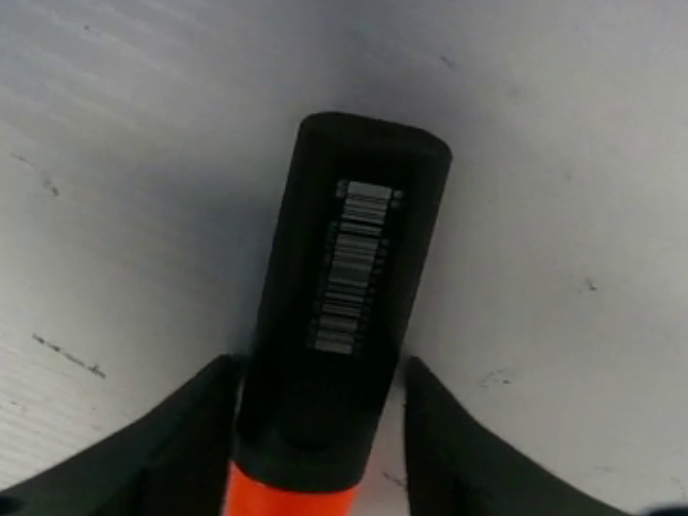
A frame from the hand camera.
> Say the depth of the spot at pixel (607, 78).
Approximately 11.3 cm.
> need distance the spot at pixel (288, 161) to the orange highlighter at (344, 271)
Approximately 2.0 cm.
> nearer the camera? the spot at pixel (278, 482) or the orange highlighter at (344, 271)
The orange highlighter at (344, 271).
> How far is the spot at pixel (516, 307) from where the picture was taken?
Approximately 13.8 cm.
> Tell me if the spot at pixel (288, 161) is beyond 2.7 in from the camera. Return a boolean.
True
